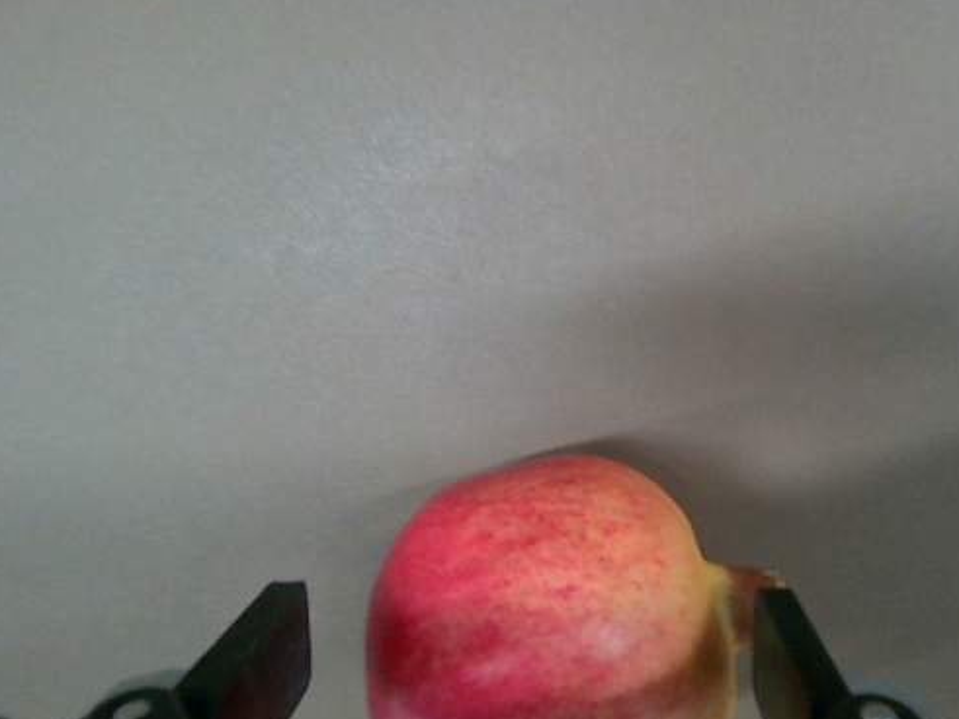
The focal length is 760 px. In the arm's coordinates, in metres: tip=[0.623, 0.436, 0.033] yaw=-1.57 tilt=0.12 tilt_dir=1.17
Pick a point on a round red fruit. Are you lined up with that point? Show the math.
Round red fruit: at (543, 620)
Spot straight below the gripper: (537, 604)
Error right in the picture ≈ 0.006 m
Error up in the picture ≈ 0.011 m (measured parallel to the ground, though from here the point appears below the landing spot)
Picture right, in the arm's axes = (cos(yaw), sin(yaw)) = (cos(-1.57), sin(-1.57)) = (0.001, -1.000)
Picture up, in the arm's axes = (-sin(yaw), cos(yaw)) = (1.000, 0.001)
Move = error right × picture right + error up × picture up = 0.006 × (0.001, -1.000) + 0.011 × (1.000, 0.001) = (0.011, -0.006) m
Goal = tip + move = (0.623, 0.436) + (0.011, -0.006) = (0.634, 0.430) m
Distance to move = √(0.011² + (-0.006)²) = 0.013 m
Lined up (within 0.02 m)? 0.013 < 0.02, so yes
